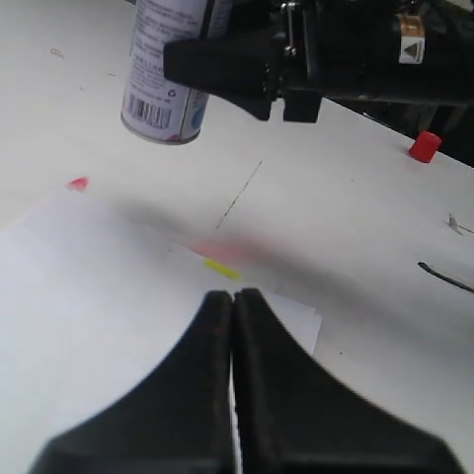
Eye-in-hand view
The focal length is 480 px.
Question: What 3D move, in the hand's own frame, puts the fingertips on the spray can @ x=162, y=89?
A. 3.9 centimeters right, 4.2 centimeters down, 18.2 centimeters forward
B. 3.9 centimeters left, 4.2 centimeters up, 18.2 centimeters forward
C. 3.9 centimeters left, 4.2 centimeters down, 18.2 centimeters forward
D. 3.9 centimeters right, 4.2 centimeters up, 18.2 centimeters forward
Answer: B

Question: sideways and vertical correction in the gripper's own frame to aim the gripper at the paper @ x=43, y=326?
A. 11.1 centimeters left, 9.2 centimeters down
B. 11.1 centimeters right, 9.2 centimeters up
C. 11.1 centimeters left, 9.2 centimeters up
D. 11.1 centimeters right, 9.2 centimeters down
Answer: A

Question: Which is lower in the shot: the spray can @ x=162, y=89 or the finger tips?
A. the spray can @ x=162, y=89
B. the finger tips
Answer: B

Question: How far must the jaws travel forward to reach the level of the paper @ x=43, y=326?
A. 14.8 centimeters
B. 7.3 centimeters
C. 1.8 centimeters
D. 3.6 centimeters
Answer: A

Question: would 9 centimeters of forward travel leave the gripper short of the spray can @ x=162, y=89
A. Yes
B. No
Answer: A

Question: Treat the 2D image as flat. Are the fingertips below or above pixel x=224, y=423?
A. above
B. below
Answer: A

